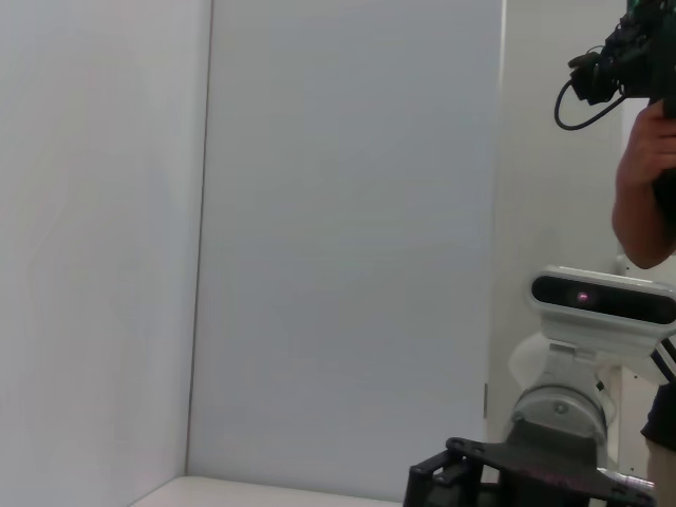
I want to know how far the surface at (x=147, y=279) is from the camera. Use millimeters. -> ~749 millimeters.
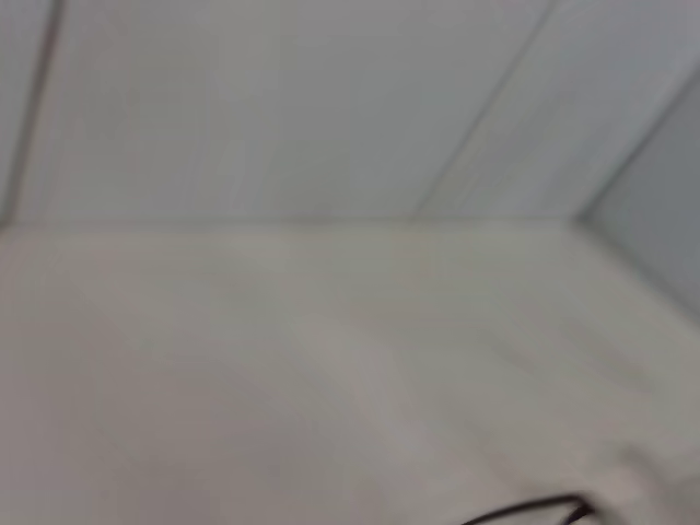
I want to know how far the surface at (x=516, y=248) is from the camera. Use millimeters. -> ~709 millimeters.
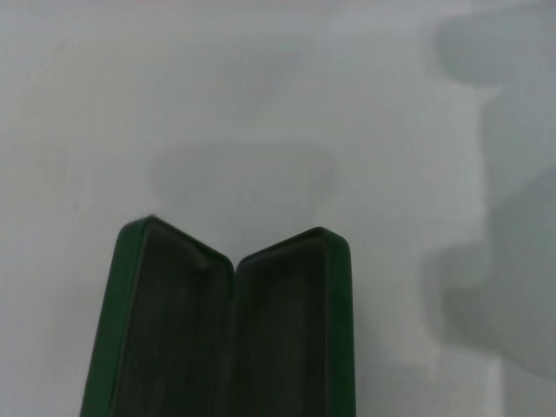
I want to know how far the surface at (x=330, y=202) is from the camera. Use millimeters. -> ~282 millimeters.
